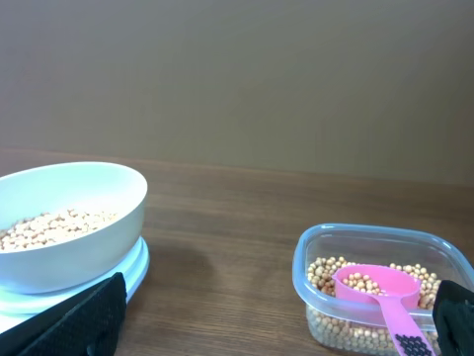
Q1. Quick check: fingertips to the pink scoop, along the approach axis, how far? (in inches) Use a full sentence.
A1. The along-axis distance from the fingertips to the pink scoop works out to 6.4 in.

Q2. How far does the white bowl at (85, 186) lie from the point of view of this shot? (in inches) Use a full sentence.
A2. Along the camera's viewing axis, the white bowl is 14.7 in out.

Q3. how far to strafe and how far to raise or lower to aim at the scale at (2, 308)
(in inches) Use a full sentence.
A3. In the plane normal to the approach direction, the tool must move to align with the scale by 9.3 in left and 5.6 in down.

Q4. Tool tip moves 2.8 in along its heading. Still short of the scale afterwards? Write 1 for yes and 0 for no.
A4. 1

Q5. so is the pink scoop left of the tool tip or what
Write 1 for yes and 0 for no.
A5. 0

Q6. Left of the end effector or right of it, where's the white bowl? Use a full sentence.
A6. With the gripper as reference, the white bowl sits to the left.

